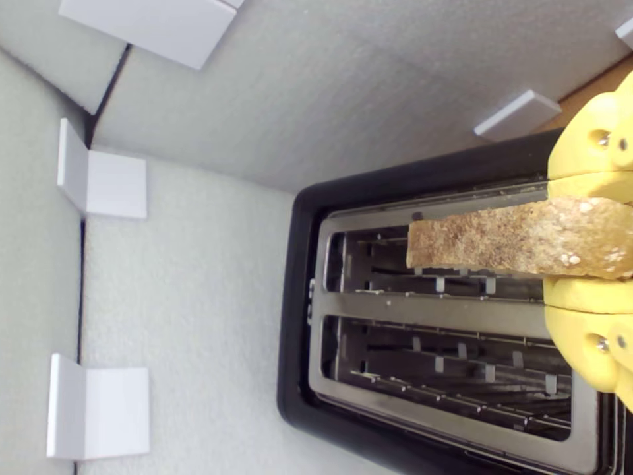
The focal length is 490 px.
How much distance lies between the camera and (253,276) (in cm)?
54.0

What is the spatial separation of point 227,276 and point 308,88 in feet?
0.691

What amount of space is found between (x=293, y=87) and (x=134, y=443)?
0.343m

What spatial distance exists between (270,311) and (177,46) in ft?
0.926

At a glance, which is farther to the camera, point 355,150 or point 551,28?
point 355,150

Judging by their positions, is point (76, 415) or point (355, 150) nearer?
point (76, 415)

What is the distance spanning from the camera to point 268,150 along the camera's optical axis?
0.536 metres

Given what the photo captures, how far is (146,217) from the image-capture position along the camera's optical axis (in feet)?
1.603

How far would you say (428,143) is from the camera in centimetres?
56.7

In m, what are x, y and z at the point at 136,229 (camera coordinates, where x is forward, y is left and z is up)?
(0.479, 0.180, 0.008)

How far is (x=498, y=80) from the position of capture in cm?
48.7

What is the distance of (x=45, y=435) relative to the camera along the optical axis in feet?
1.101

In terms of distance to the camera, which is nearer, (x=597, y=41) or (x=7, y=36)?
(x=7, y=36)

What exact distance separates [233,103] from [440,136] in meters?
0.236

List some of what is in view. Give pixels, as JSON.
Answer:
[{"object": "slice", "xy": [527, 239]}, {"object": "toaster", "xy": [297, 316]}]

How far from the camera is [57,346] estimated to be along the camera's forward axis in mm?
364

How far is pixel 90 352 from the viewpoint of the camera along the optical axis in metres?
0.409

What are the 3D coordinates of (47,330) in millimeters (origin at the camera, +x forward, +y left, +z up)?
(357, 203, -70)
